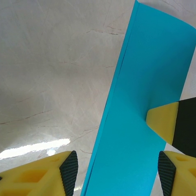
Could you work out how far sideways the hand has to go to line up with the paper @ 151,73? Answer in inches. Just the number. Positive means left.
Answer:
-1.4
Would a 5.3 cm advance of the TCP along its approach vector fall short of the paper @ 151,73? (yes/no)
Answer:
Yes.
